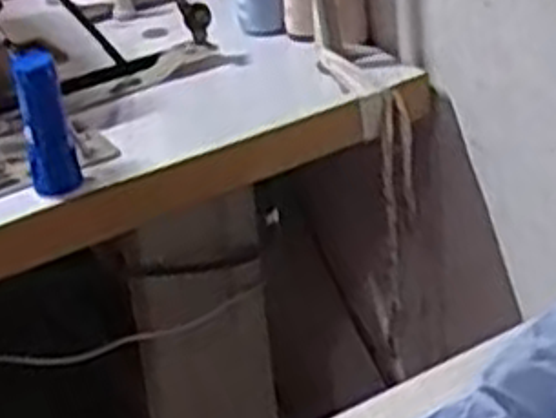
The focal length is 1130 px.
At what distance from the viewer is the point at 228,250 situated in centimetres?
97.1

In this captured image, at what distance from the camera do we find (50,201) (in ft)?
2.53

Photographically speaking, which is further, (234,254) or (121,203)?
(234,254)

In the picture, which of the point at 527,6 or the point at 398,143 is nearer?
the point at 527,6

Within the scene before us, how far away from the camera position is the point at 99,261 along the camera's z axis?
0.92 metres

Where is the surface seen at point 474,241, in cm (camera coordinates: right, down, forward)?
(15.9, 2.6, 91.4)

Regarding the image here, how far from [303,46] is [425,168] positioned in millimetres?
148

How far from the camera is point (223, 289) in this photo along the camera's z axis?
0.99 m

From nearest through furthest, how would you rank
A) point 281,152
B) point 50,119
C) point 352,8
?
point 50,119
point 281,152
point 352,8

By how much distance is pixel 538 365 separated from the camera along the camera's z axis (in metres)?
0.52

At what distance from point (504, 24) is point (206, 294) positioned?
0.35 meters

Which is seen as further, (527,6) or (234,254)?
(234,254)

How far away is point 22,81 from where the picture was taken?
0.74 metres

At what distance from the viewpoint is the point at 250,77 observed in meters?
0.94

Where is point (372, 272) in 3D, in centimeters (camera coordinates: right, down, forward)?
(9.3, 6.2, 111.9)

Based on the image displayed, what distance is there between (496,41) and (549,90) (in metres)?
0.06

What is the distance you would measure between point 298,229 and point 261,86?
221 millimetres

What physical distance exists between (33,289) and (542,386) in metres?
0.51

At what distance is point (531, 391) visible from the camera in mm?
510

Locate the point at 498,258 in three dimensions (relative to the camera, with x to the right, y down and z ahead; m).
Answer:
(0.177, 0.039, 0.909)

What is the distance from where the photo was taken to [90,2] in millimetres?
1072

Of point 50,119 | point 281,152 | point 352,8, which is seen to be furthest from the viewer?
point 352,8

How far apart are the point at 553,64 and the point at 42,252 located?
370mm
